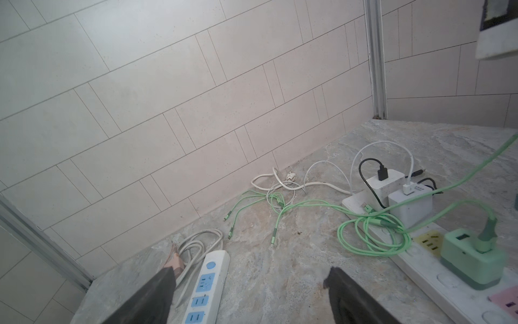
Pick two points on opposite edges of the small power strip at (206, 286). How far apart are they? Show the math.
Physical size ≈ 5.2 cm
Edge pixels: (196, 284), (222, 291)
Size in pixels = √((222 - 196)² + (291 - 284)²) = 27 px
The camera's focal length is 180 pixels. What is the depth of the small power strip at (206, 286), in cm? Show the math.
Distance = focal length · physical size / size in pixels = 180 · 5.2 / 27 = 34.7 cm
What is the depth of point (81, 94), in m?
0.464
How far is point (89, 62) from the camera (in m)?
0.452
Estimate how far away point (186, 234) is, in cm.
55.5
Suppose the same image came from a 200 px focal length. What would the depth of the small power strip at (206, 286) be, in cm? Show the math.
Distance = focal length · physical size / size in pixels = 200 · 5.2 / 27 = 38.5 cm
